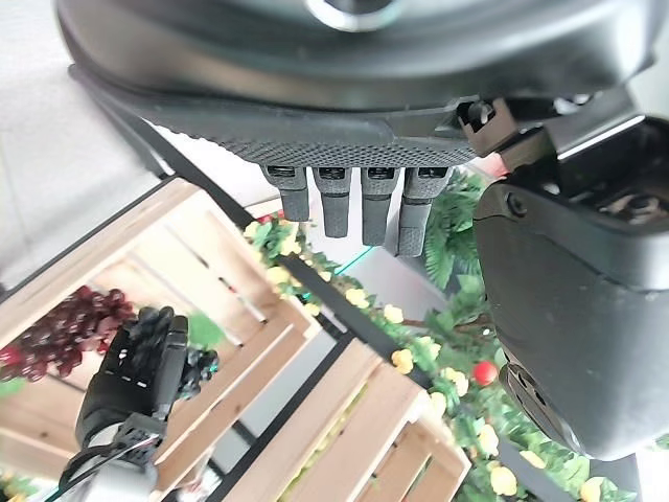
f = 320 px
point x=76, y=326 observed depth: 41 cm
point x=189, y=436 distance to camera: 53 cm
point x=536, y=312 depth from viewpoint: 7 cm
